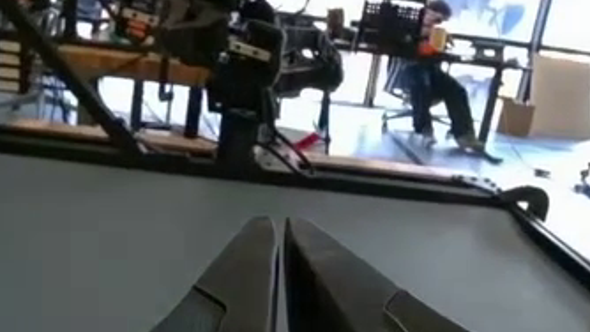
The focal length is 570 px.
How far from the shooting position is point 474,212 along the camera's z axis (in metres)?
0.779

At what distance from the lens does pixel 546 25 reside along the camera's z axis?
15.052 ft

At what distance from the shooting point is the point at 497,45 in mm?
4482

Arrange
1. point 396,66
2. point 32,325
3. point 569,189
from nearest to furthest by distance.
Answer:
point 32,325 < point 569,189 < point 396,66

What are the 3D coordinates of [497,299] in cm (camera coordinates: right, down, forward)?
(18.4, 12.2, 55.5)

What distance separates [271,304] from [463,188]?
31.44 inches

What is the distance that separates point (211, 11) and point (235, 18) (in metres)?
0.036

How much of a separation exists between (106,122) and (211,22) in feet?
0.769

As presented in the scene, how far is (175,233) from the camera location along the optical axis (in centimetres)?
57.4

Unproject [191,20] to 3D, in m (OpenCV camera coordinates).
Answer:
(-0.106, -0.148, 0.577)

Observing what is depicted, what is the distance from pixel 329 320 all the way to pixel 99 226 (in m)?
0.525

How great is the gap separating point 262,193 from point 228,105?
122mm

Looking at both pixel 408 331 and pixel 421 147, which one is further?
pixel 421 147

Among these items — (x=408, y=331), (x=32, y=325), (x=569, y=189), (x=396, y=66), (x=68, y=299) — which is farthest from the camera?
(x=396, y=66)

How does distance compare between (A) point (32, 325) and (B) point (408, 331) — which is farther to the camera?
(A) point (32, 325)

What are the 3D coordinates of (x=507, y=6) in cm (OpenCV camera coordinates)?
(161.6, -122.9, 456.4)

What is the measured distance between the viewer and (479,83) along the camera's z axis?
4.507 metres

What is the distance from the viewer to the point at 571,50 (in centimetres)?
463.8

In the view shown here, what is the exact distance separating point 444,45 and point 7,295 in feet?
13.219

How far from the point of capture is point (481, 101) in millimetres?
4571

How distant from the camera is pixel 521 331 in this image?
505 mm

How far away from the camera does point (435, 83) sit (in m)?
4.419
